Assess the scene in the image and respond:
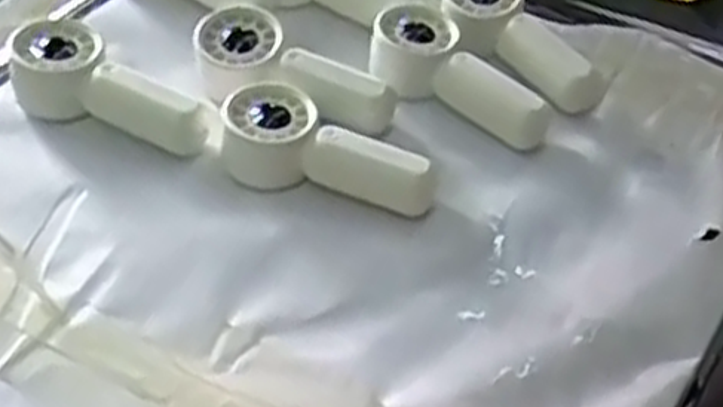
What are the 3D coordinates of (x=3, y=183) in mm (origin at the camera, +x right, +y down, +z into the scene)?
(-175, -10, 563)

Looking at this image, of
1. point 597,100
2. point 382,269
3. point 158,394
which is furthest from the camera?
point 597,100

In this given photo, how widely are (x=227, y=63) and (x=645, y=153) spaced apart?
9.00 inches

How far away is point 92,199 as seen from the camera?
555 millimetres

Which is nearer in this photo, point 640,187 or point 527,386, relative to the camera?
point 527,386

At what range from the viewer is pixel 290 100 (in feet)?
1.87

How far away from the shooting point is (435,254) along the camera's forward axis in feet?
1.77

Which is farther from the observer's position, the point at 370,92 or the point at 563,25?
the point at 563,25

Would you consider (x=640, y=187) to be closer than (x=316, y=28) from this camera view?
Yes

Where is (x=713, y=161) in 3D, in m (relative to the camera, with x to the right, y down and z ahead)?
(0.187, -0.022, 0.569)

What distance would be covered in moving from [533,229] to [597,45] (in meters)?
0.16

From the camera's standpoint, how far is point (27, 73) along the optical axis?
0.58 meters

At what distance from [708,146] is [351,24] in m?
0.22

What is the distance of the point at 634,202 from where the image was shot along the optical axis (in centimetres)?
55.3

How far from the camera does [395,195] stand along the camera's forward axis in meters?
0.55

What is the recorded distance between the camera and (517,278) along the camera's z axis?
1.720ft

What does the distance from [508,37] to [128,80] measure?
207 mm

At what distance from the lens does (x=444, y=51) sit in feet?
1.96

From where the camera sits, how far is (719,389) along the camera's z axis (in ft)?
3.17

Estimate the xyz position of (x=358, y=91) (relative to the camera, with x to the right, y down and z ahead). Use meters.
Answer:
(-0.001, -0.058, 0.575)

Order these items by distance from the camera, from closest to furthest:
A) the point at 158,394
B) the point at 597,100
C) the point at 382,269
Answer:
the point at 158,394, the point at 382,269, the point at 597,100

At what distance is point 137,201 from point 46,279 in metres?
0.06
